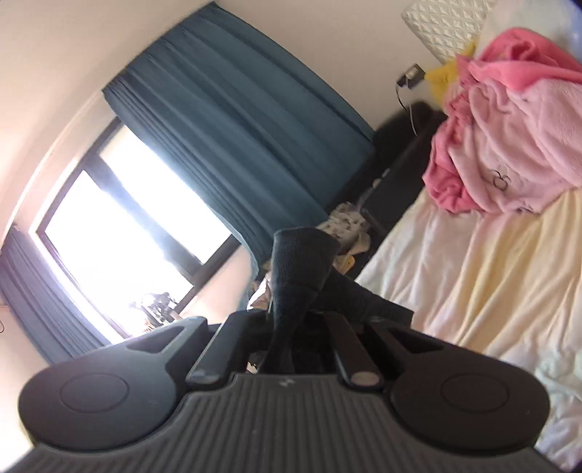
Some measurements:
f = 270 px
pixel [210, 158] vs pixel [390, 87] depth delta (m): 0.3
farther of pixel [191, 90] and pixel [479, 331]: pixel [191, 90]
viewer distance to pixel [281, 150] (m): 1.6
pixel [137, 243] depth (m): 1.7
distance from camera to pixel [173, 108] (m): 1.5
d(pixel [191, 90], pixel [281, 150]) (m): 0.7
